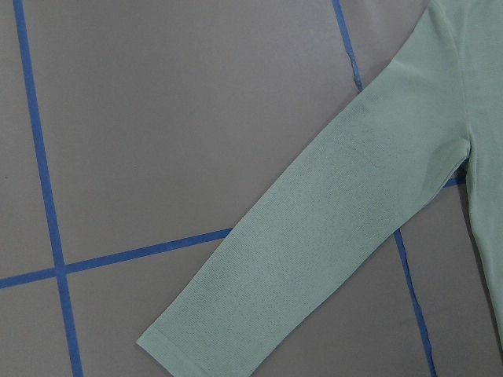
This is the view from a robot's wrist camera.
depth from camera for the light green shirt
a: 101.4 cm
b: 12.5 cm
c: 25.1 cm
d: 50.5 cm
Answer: d: 50.5 cm
